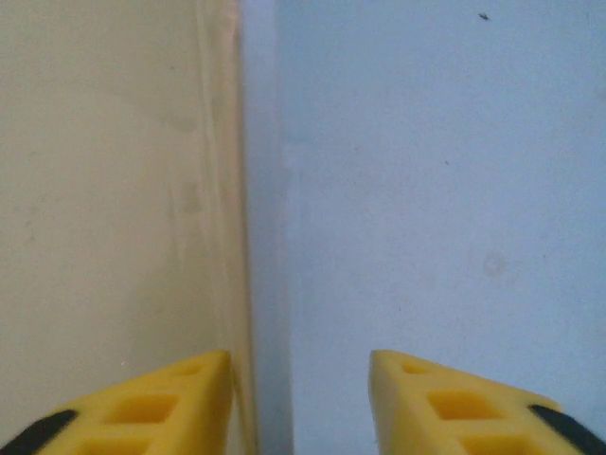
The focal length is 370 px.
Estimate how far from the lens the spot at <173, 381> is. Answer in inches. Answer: 2.9 inches.
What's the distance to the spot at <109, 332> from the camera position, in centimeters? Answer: 12.8 centimeters.
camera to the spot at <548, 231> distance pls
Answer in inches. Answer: 6.2 inches.
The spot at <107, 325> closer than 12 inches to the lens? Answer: Yes.
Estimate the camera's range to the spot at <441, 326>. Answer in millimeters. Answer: 152 millimeters.
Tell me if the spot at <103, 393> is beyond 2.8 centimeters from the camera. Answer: Yes.
